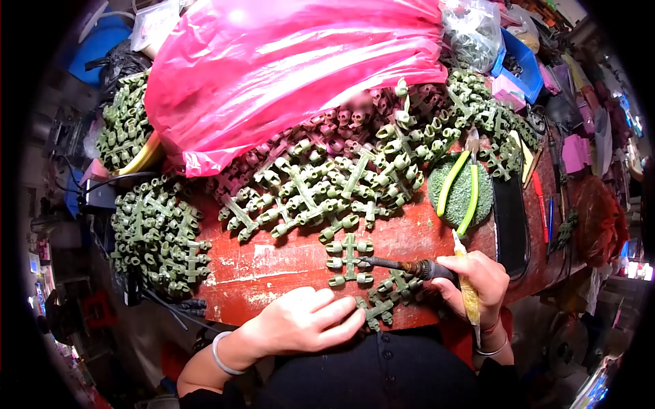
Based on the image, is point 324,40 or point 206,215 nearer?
point 324,40

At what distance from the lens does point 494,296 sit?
16.4 centimetres

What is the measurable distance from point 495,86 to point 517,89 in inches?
2.22

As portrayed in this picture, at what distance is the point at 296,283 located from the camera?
25.9 centimetres

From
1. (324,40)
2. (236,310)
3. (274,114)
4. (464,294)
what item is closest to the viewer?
(324,40)

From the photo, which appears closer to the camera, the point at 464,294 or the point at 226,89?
the point at 226,89

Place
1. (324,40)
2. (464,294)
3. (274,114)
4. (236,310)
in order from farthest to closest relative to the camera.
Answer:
1. (236,310)
2. (274,114)
3. (464,294)
4. (324,40)

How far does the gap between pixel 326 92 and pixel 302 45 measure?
0.065 metres

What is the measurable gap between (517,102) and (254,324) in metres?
0.578

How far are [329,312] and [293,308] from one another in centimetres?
4.3

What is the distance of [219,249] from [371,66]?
30.7 centimetres

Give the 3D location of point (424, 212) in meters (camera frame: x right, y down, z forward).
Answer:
(0.117, -0.003, 0.264)

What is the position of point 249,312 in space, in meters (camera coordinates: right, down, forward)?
(-0.126, 0.140, 0.258)

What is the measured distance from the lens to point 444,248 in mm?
261

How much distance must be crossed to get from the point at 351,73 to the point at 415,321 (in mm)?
327

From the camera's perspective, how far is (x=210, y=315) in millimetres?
255

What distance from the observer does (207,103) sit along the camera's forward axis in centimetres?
16.7

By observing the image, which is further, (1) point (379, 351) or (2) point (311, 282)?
(2) point (311, 282)

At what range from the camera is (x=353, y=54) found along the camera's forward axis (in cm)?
16.9

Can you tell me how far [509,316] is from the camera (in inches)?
18.12

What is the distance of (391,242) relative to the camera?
0.857 ft

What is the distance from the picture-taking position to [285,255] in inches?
10.33

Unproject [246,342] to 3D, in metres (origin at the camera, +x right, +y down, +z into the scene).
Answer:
(-0.116, 0.164, 0.213)
